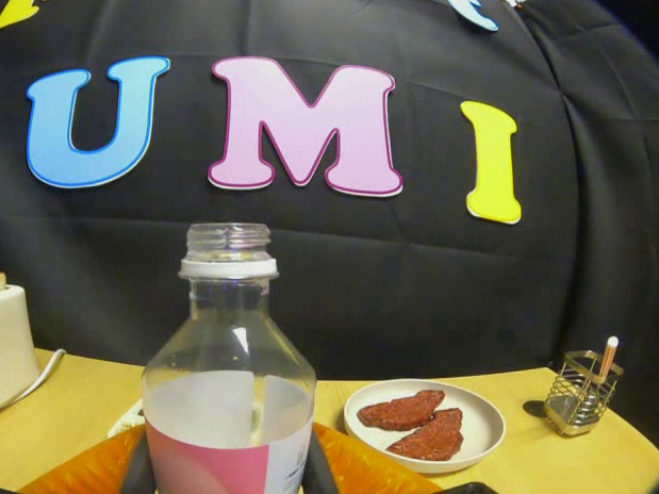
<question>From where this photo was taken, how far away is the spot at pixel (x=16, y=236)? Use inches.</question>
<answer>Depth: 19.2 inches.</answer>
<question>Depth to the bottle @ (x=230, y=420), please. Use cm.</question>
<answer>About 8.3 centimeters.</answer>
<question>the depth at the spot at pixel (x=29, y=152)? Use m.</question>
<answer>It's roughly 0.484 meters from the lens.</answer>
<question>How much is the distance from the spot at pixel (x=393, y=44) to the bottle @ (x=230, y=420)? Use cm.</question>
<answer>About 78.5 centimeters apart.</answer>
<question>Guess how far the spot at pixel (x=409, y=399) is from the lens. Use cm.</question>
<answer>Close to 36.8 centimeters.</answer>
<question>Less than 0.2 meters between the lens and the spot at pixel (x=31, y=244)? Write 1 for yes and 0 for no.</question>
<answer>0</answer>
